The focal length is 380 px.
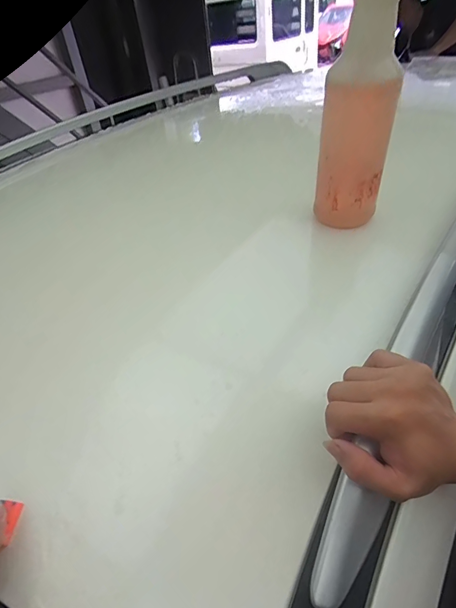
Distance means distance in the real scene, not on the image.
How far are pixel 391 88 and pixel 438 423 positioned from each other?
381 mm

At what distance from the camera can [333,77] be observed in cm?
49.1

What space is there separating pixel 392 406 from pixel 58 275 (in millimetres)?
1084

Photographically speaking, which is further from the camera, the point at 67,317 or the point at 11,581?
the point at 67,317

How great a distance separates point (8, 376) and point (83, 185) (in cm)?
56.5

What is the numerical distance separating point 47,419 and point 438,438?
1.112 meters

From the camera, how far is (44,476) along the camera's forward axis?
1040mm

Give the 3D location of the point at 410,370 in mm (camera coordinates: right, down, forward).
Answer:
(148, 59, 301)

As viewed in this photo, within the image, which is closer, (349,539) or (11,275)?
(349,539)

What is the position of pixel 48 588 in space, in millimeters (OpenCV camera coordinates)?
(-158, 252, 292)

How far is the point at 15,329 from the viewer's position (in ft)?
3.675

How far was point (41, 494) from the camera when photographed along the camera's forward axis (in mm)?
991

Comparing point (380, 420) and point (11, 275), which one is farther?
point (11, 275)

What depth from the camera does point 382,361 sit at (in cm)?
31.9

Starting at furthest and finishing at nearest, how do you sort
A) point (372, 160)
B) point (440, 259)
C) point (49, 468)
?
point (49, 468) → point (372, 160) → point (440, 259)

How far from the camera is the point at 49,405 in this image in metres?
1.119

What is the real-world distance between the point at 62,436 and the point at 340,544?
104.8 cm

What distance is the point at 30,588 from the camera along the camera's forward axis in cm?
29.6

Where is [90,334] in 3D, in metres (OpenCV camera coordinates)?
(-0.412, 0.119, 1.183)

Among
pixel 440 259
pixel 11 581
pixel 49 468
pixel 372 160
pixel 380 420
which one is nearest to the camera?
pixel 380 420

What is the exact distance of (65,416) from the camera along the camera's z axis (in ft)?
3.735

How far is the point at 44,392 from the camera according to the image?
112.4cm

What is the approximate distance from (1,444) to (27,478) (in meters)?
0.117
